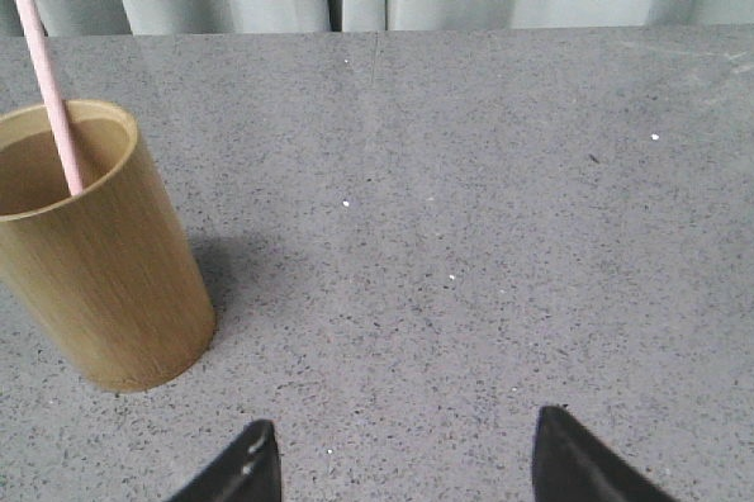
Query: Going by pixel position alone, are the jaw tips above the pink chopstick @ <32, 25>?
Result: No.
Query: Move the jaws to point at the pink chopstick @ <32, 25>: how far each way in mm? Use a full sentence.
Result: Aligning the claw with the pink chopstick @ <32, 25> in the end effector's frame takes 162 mm left and 82 mm up.
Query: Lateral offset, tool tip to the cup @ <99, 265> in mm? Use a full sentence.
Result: The sideways correction needed to align the end effector with the cup @ <99, 265> is 131 mm left.
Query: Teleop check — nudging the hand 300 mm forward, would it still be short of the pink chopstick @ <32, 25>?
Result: no
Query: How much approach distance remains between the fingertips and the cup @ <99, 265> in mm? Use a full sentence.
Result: The cup @ <99, 265> lies ahead of the gripper tips, along the gripper axis, by 152 mm.
